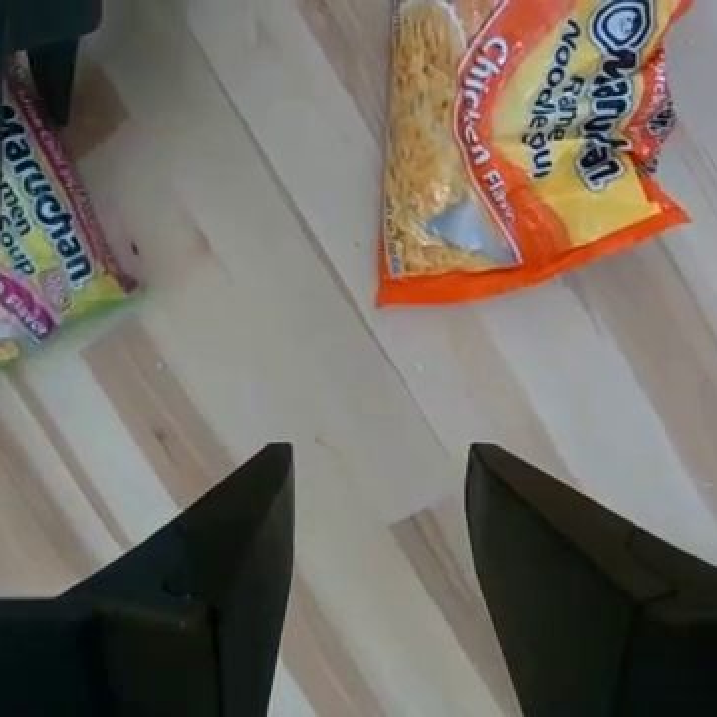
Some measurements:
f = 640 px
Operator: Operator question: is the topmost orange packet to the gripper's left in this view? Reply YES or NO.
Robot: NO
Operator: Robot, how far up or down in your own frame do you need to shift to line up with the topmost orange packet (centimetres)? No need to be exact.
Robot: Up by 6 cm
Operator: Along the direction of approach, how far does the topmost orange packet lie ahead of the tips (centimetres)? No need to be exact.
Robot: 14 cm
